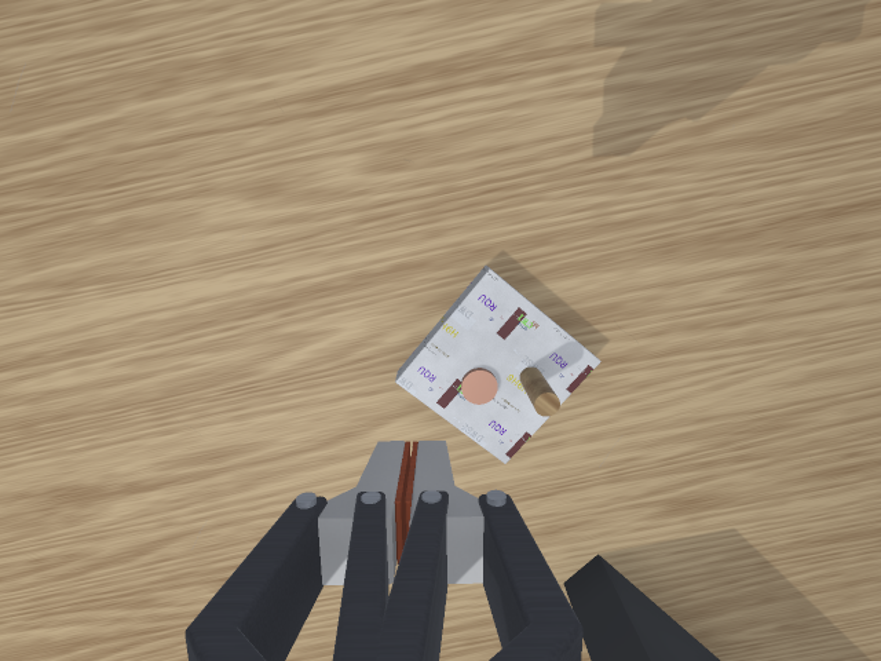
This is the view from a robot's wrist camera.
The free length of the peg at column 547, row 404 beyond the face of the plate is 2 inches.
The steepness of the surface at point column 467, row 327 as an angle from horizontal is 0 deg.
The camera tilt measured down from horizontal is 76 deg.
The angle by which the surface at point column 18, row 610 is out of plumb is 90 deg.
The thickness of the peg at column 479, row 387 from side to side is 1 inch.
